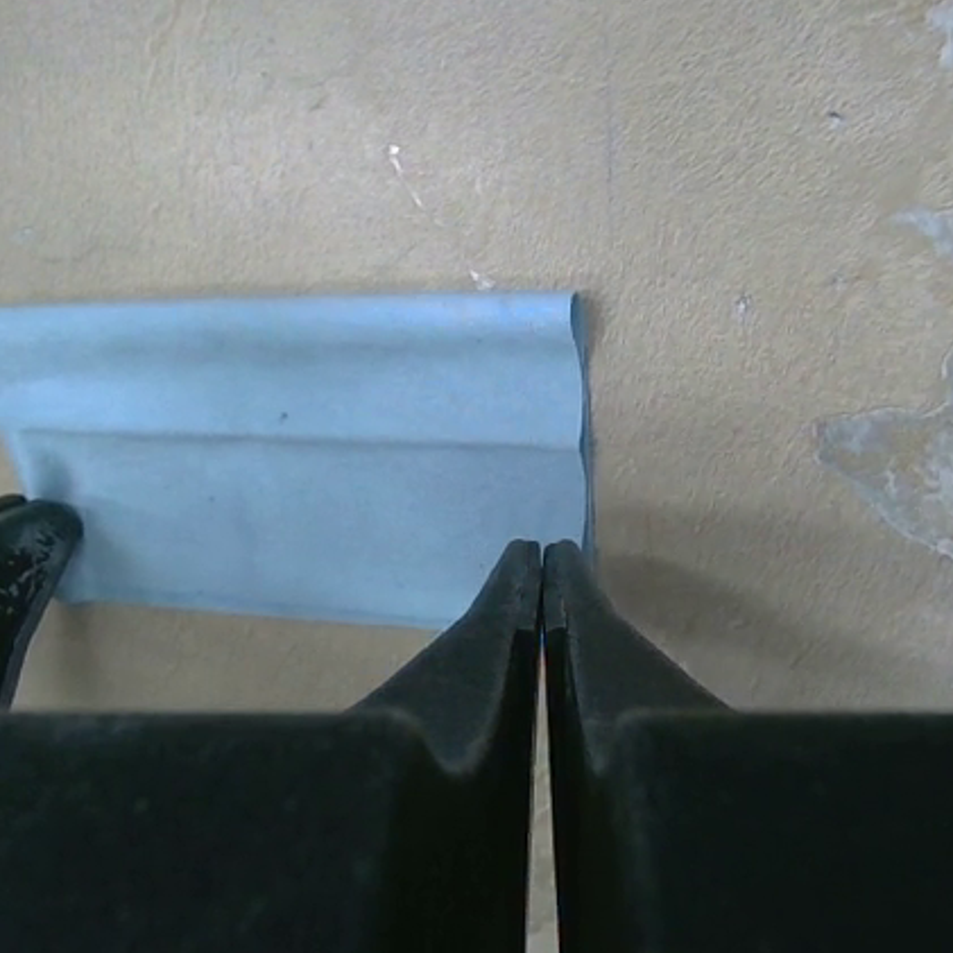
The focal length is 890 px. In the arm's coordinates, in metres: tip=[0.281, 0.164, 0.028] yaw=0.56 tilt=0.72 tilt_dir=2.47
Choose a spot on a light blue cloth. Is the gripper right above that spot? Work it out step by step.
Light blue cloth: pixel (311, 458)
Where the gripper would land: (571, 527)
Error right in the image ≈ -0.053 m
Error up in the image ≈ 0.011 m
Image right, in the arm's axes = (cos(yaw), sin(yaw)) = (cos(0.56), sin(0.56)) = (0.847, 0.531)
Image up, in the arm's axes = (-sin(yaw), cos(yaw)) = (-0.531, 0.847)
Move = error right × image right + error up × image up = -0.053 × (0.847, 0.531) + 0.011 × (-0.531, 0.847) = (-0.051, -0.019) m
New position = tip + move = (0.281, 0.164) + (-0.051, -0.019) = (0.230, 0.145) m
Distance to move = √((-0.051)² + (-0.019)²) = 0.054 m
Lined up (within 0.02 m)? 0.054 ≥ 0.02, so no
